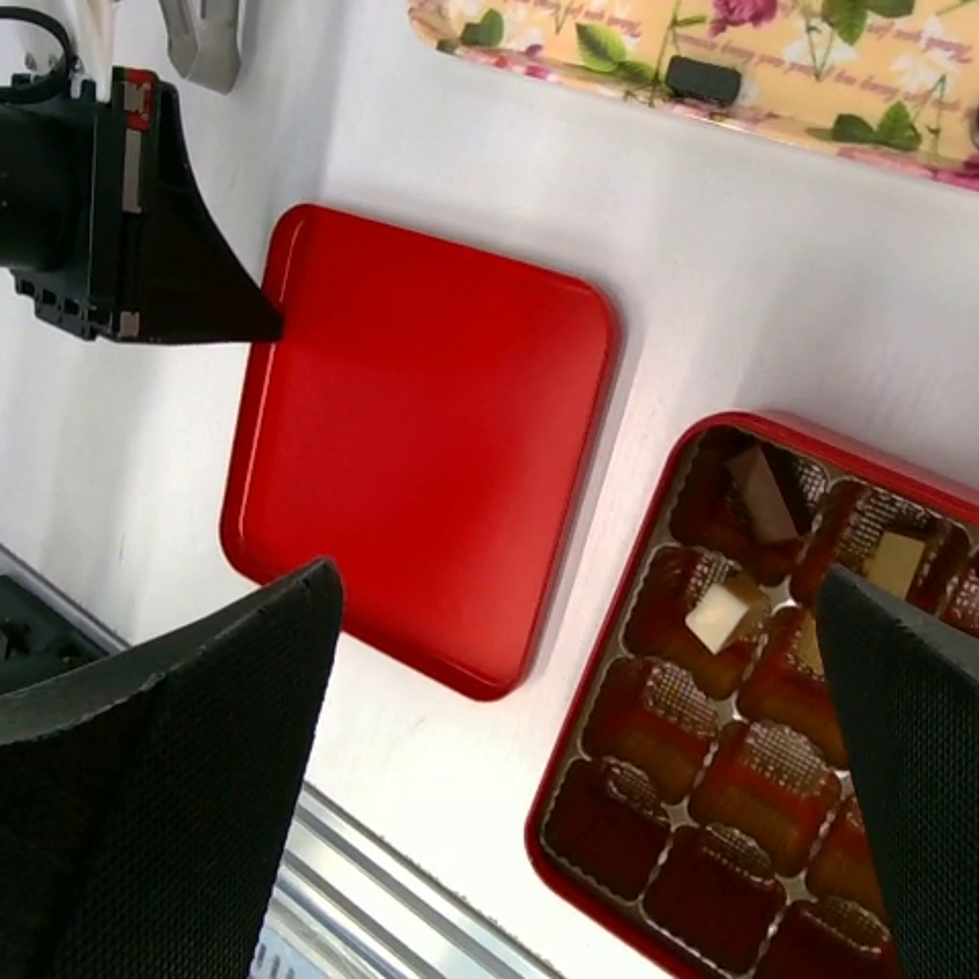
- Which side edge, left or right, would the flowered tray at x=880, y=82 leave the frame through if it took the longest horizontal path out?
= left
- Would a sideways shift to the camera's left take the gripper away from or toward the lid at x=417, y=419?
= toward
